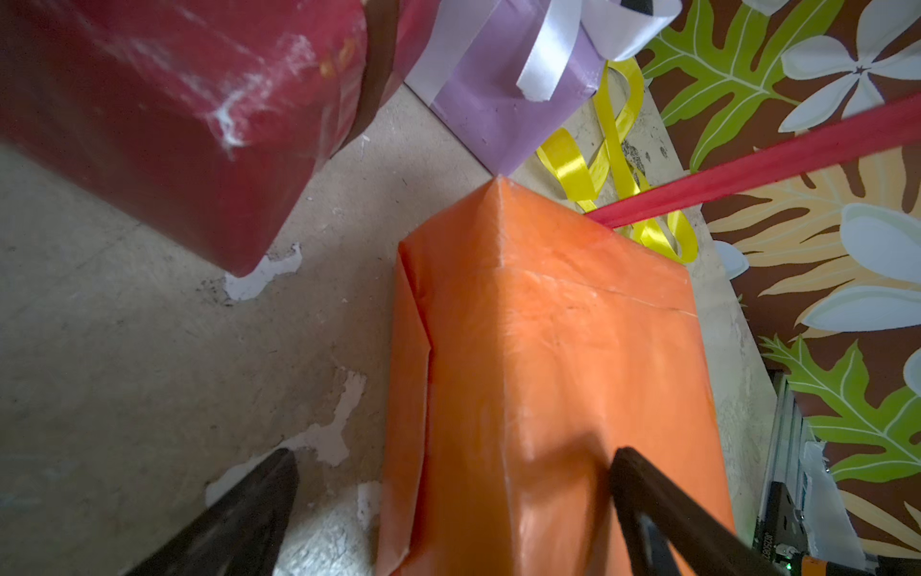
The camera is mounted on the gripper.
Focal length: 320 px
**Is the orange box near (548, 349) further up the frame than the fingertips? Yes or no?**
Yes.

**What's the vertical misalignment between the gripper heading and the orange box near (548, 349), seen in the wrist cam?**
From the hand camera's perspective, the orange box near (548, 349) is offset from the gripper centerline by 2.7cm up.

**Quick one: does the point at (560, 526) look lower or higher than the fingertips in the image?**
The point at (560, 526) is lower in the image.

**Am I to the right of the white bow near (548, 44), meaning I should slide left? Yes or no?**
no

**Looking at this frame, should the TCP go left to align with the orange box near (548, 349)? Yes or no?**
no

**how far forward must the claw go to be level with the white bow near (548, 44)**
The gripper's remaining advance to be level with the white bow near (548, 44) is 11.1cm.

